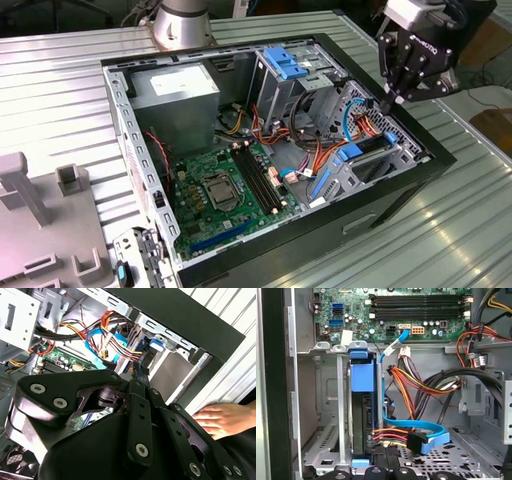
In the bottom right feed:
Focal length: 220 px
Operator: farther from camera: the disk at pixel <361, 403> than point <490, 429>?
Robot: No.
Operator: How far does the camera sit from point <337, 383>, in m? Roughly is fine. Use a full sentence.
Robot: Point <337, 383> has a depth from the camera of 0.36 m.
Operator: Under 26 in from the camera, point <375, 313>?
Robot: Yes.
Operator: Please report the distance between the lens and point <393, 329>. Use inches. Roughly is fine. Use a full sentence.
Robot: The camera is separated from point <393, 329> by 13 in.
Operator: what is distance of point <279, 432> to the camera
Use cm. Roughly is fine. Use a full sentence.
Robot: From the lens, point <279, 432> is about 19 cm away.
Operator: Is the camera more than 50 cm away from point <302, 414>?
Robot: No.
